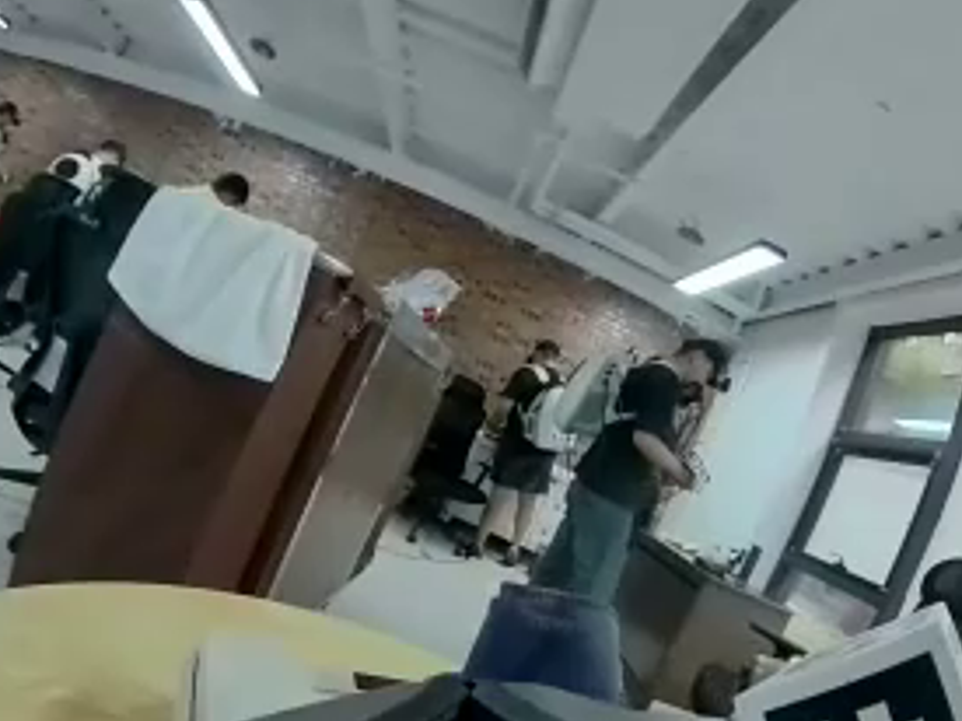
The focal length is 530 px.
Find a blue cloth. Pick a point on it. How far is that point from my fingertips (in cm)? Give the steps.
Where the fingertips would meet: at (493, 675), depth ≈ 11.0 cm
Blue cloth: at (540, 638), depth ≈ 21.7 cm
Ahead = object depth - fingertip depth = 21.7 - 11.0 = 10.7 cm
Right of the fingertips ≈ 2.8 cm
Down from the fingertips ≈ 3.5 cm
Total distance = sqrt(ahead^2 + right^2 + down^2) = sqrt(10.7^2 + 2.8^2 + 3.5^2) = 11.6 cm
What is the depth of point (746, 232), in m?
3.320
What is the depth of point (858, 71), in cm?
162.2
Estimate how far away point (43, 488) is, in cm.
84.5
